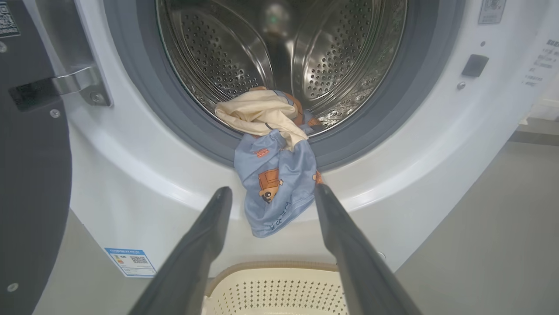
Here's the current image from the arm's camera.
Please give distance of the surface at (51, 219) from the grey gasket at (139, 87). Measure in cm. Answer in JSON.
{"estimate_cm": 14.9}
The surface at (427, 187) — depth in cm? Answer in JSON.
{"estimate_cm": 30.9}
I'm wondering how far the surface at (292, 164) is from the surface at (467, 32). Measure in cm. Answer in JSON.
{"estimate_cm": 22.7}
Work out how far the surface at (51, 219) is from the camera's viewpoint. Measure in cm. Answer in JSON.
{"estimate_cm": 18.3}
am i right that the surface at (91, 266) is further from camera than the surface at (292, 164)
Answer in JSON.
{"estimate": true}
Work out which of the surface at (458, 234) and the grey gasket at (139, 87) is closer to the camera. Answer in JSON.
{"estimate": "grey gasket at (139, 87)"}
